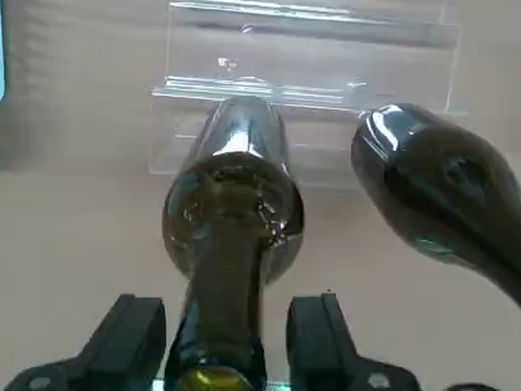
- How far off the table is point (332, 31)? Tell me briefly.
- Relative to the table, the height of point (332, 31) is 0 millimetres.
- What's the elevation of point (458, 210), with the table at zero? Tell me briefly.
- Relative to the table, the height of point (458, 210) is 328 millimetres.
